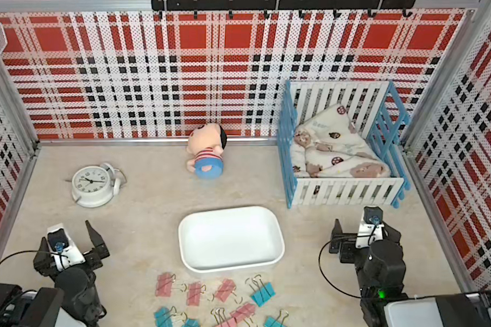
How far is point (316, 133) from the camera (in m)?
1.17
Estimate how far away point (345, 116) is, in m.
1.15
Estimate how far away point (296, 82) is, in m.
1.12
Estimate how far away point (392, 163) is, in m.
1.08
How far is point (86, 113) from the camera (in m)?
1.21
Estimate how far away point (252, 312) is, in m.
0.90
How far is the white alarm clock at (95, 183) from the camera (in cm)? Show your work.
Real span: about 12.6 cm
Edge pixels: (79, 167), (111, 199)
Apparent span = sqrt((111 - 79)^2 + (199 - 167)^2) = 45 px
Focal length: about 400 px
Distance = focal length * real span / apparent span = 400 * 12.6 / 45 = 112.0 cm
